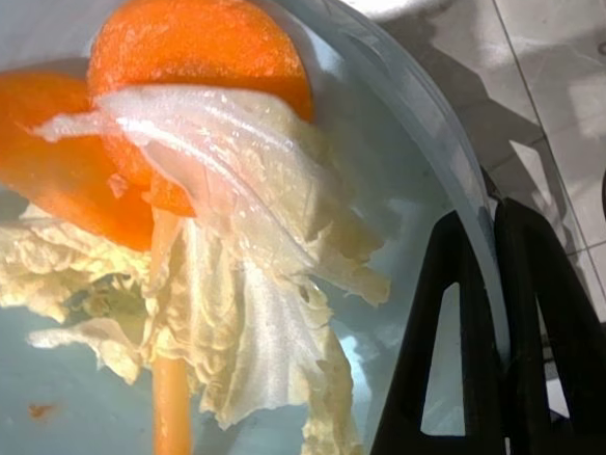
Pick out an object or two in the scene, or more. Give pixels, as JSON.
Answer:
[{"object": "scraps", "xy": [185, 216]}]

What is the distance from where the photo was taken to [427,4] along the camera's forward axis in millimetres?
969

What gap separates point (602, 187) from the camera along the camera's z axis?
994 mm

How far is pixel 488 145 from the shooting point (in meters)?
1.014

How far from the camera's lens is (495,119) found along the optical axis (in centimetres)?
100.1

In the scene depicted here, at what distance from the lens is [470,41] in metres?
0.969

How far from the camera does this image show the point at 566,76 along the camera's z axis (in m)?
0.950

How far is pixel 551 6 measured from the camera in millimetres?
922
